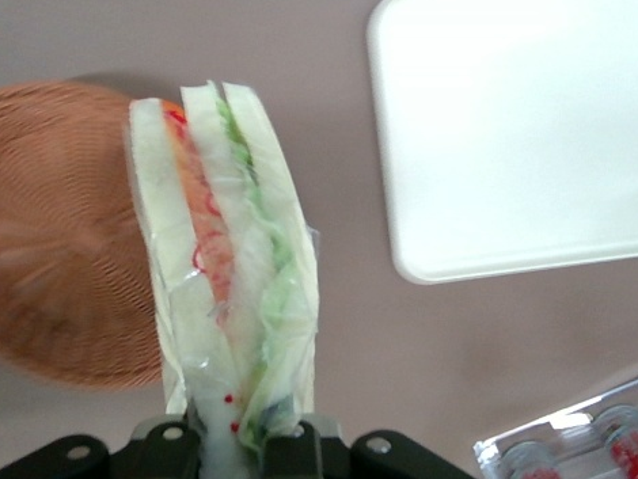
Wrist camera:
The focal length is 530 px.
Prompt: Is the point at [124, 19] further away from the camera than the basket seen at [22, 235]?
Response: No.

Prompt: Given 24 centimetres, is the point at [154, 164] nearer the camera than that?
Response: Yes.

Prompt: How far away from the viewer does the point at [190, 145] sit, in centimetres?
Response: Roughly 14.3 centimetres from the viewpoint.

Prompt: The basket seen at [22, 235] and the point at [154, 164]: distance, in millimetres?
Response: That's roughly 428 millimetres.

